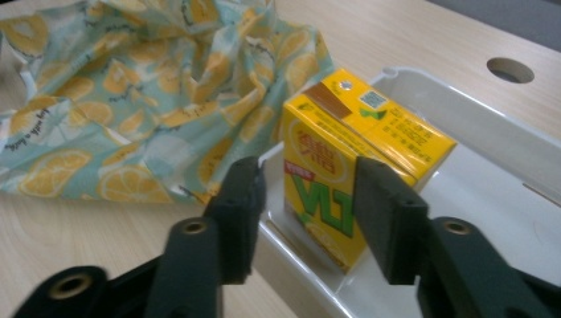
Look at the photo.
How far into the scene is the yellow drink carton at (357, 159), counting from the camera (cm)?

approx. 10.1 cm

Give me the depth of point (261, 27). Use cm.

approx. 23.1 cm

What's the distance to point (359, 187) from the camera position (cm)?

approx. 9.6 cm

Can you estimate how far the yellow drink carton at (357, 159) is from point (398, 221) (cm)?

approx. 3.4 cm

